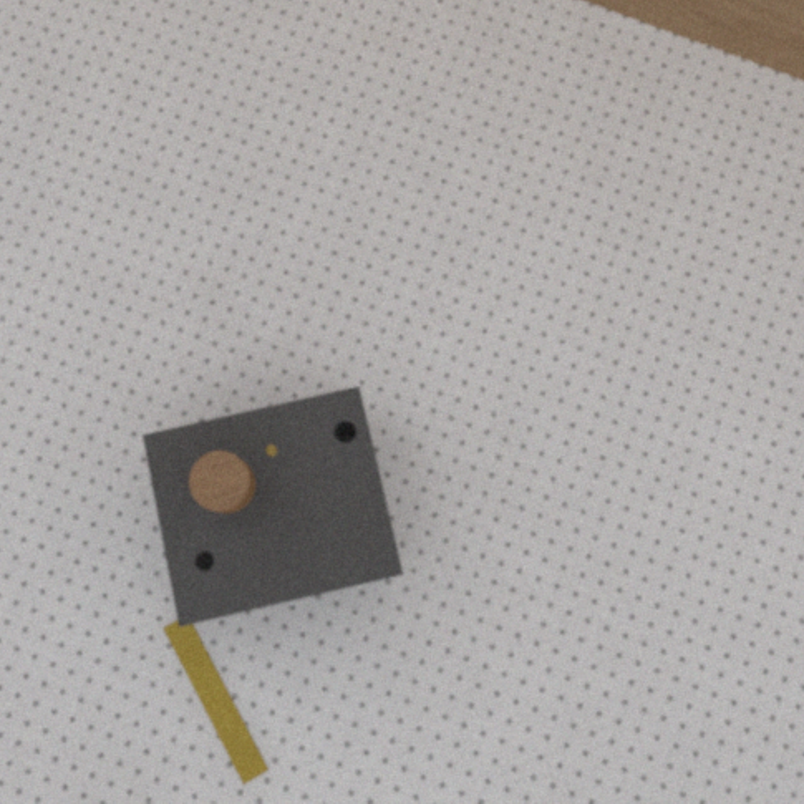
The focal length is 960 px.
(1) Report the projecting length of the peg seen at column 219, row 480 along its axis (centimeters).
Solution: 3.8 cm
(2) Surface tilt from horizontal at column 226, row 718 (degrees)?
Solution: 0 deg
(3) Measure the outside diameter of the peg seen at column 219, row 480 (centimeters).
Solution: 3.2 cm
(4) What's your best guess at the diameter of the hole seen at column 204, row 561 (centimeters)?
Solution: 1.1 cm
